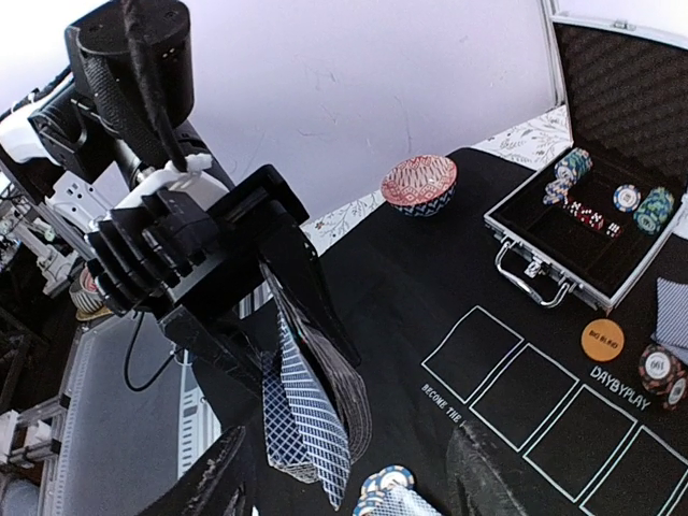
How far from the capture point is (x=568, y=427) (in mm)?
276

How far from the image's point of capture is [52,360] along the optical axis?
2.518 metres

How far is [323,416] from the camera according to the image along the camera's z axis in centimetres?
9.9

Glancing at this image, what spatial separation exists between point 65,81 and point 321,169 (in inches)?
19.22

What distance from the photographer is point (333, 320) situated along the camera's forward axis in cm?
16.9

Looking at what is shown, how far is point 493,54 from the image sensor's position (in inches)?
22.58

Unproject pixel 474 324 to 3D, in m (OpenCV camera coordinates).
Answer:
(0.146, 0.077, 0.395)

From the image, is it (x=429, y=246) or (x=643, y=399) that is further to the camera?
(x=429, y=246)

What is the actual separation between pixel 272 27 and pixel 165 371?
589mm

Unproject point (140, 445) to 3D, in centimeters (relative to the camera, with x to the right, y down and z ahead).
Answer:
(-32.4, 29.8, 46.2)

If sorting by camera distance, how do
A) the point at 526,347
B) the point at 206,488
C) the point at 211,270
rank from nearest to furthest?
the point at 206,488
the point at 211,270
the point at 526,347

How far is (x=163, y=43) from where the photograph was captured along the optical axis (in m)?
0.128

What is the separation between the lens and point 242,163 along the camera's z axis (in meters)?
0.625

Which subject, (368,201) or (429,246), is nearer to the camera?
(429,246)

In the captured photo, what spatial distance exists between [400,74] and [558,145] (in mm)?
297

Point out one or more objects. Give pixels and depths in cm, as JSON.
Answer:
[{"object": "orange disc", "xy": [603, 339], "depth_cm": 31.0}, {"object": "open metal case", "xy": [613, 215], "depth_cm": 39.0}]

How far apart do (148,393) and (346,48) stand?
2.174ft

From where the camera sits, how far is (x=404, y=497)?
28.7 centimetres
